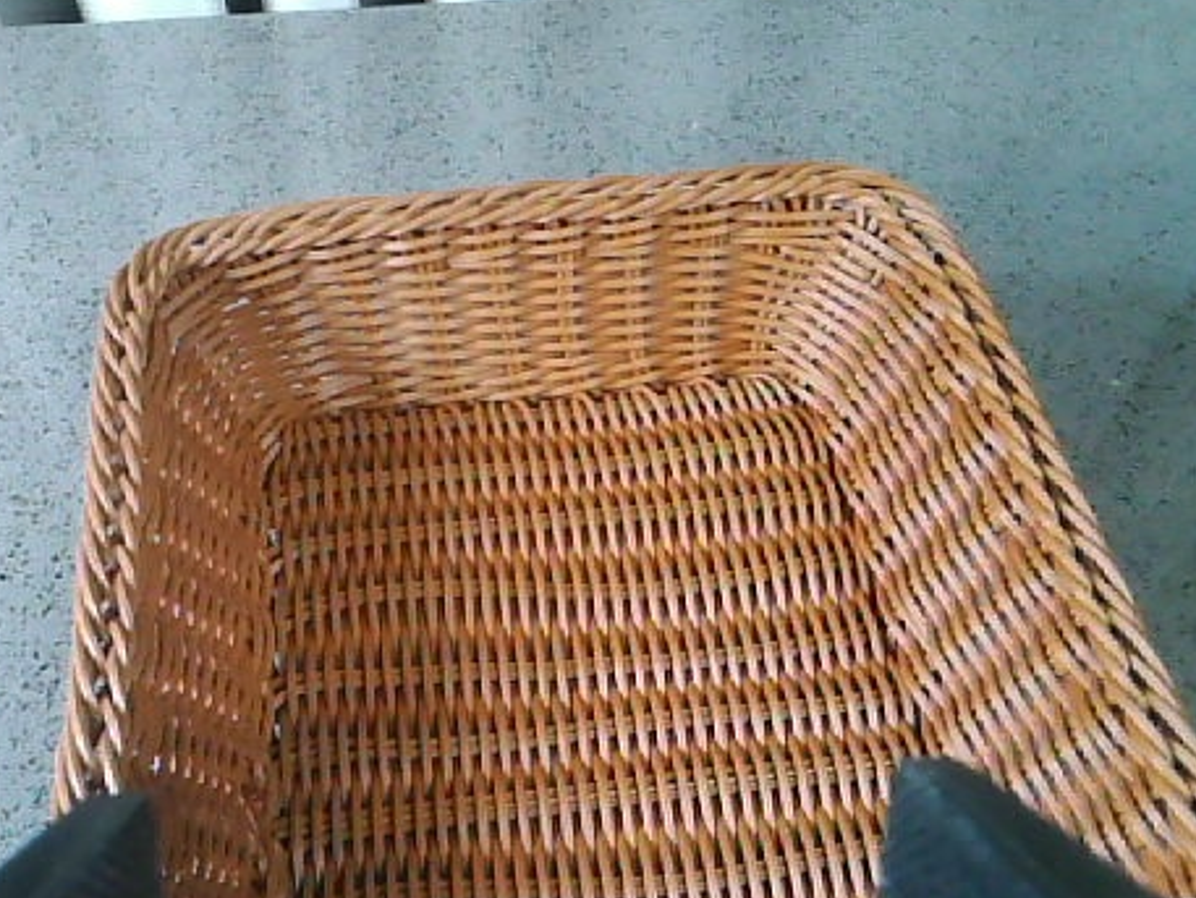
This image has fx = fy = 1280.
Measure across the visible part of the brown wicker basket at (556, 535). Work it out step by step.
Physical span ≈ 24.3 cm
Edge pixels: (62, 752), (1161, 665)
Span in the image = sqrt((1161 - 62)^2 + (752 - 665)^2) = 1102 px
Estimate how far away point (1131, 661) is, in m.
0.29
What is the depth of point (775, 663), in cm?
35.4
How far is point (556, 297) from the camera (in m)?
0.39
